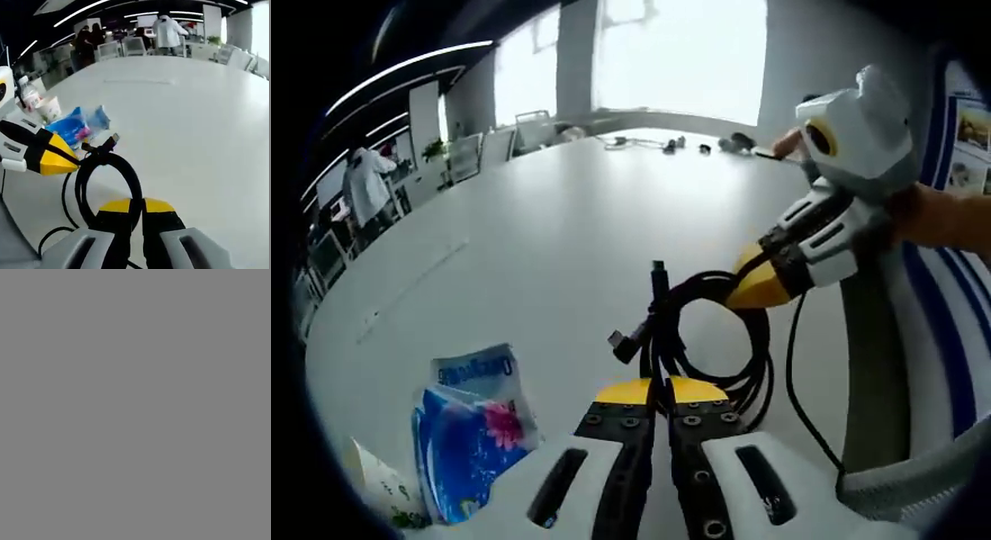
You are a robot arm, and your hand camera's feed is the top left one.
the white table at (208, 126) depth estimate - 25.0 centimeters
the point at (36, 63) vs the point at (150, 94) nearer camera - the point at (150, 94)
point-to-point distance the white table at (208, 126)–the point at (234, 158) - 9.1 centimeters
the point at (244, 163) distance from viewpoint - 17.0 centimeters
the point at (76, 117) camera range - 27.4 centimeters
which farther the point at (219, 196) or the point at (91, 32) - the point at (91, 32)
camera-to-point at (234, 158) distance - 18.3 centimeters
